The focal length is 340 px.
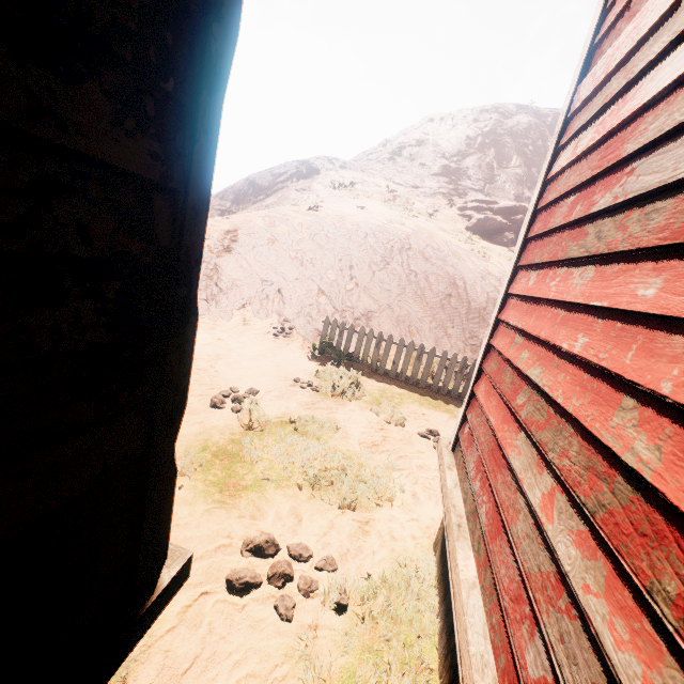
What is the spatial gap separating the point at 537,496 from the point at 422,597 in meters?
1.84

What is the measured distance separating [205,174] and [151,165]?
0.20 metres

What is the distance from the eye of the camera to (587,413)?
48.5 inches

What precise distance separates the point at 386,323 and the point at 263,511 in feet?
26.0

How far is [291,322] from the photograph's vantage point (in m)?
9.70

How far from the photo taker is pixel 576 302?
154cm

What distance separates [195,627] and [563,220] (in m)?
3.38

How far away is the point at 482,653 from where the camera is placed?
55.2 inches

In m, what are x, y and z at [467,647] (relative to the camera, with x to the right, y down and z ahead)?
(0.53, 1.28, 1.43)

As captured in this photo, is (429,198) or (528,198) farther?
(528,198)

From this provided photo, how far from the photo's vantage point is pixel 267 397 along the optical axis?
18.8ft

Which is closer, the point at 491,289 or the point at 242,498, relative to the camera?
the point at 242,498

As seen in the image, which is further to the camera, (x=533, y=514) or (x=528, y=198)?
(x=528, y=198)

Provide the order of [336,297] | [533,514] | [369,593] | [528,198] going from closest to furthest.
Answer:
[533,514] < [369,593] < [336,297] < [528,198]

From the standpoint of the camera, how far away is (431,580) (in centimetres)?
284

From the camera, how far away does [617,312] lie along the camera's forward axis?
1.24 metres

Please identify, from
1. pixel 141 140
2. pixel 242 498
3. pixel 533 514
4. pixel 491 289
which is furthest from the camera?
pixel 491 289

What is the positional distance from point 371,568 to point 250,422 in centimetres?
248

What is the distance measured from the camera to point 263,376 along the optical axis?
258 inches

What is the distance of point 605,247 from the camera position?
1.43 m

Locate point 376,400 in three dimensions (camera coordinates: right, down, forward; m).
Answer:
(0.68, 1.14, 6.70)

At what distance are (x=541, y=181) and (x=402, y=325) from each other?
8.11 metres

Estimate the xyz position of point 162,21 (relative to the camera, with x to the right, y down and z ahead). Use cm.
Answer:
(-42, -75, 80)
